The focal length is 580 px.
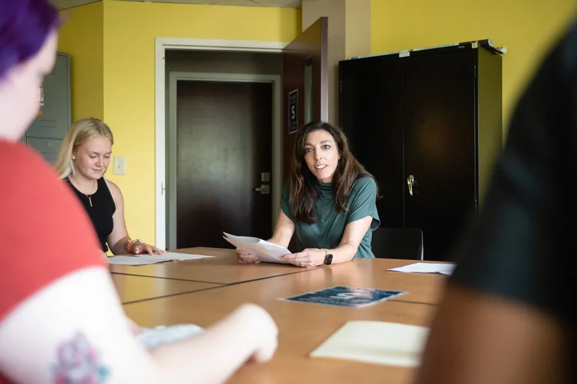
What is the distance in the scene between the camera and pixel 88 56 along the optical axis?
475 centimetres

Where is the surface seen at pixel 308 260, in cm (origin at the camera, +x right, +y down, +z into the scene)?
(7, 24, 201)

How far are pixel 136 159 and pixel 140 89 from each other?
572mm

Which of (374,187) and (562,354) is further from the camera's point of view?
(374,187)

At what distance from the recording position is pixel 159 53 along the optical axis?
15.6 ft

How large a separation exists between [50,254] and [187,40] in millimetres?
4511

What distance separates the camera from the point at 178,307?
129cm

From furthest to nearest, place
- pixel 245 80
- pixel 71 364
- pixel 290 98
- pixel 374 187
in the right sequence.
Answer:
pixel 245 80 > pixel 290 98 > pixel 374 187 > pixel 71 364

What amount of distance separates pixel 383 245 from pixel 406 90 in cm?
154

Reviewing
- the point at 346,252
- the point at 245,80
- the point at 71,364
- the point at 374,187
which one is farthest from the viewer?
the point at 245,80

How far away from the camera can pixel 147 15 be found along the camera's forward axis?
4.74 metres

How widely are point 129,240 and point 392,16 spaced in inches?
108

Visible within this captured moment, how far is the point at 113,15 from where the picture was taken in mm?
4680

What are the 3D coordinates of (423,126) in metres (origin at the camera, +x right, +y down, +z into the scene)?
(0.91, -0.44, 3.89)

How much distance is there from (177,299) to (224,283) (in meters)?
0.28

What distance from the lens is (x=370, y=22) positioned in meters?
4.41

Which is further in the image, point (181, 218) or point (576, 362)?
point (181, 218)

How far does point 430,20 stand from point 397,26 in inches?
10.0

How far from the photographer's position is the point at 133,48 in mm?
4727

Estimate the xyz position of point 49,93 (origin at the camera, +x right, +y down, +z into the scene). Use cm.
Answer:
(-193, -79, 465)

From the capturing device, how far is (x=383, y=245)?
281cm

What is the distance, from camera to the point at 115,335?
544 mm

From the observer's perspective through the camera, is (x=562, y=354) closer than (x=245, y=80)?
Yes
